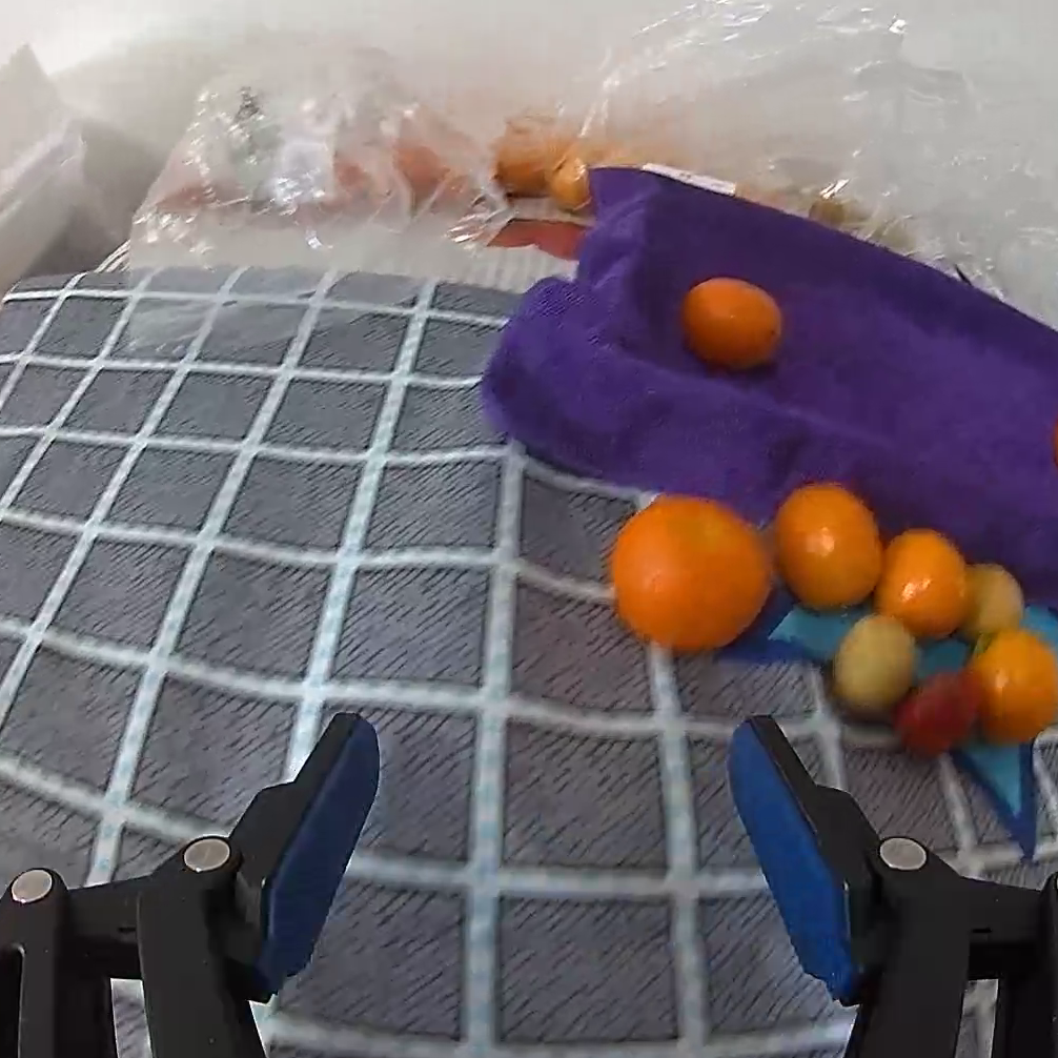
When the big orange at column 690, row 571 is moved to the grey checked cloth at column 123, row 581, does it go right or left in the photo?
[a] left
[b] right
[a] left
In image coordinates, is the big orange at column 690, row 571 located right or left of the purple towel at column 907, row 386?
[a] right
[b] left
[b] left
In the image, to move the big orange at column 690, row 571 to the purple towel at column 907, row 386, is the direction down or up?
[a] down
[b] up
[b] up
